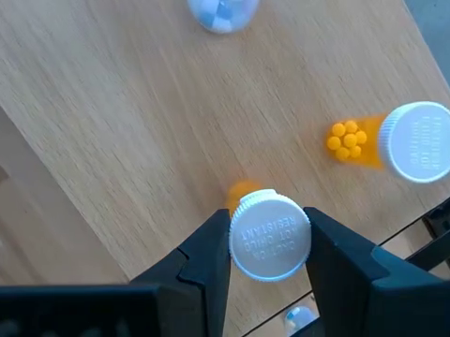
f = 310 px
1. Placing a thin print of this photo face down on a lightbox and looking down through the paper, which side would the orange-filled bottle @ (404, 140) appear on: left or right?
left
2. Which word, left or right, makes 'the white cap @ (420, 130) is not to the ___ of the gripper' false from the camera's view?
right
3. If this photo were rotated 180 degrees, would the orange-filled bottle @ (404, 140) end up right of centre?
no
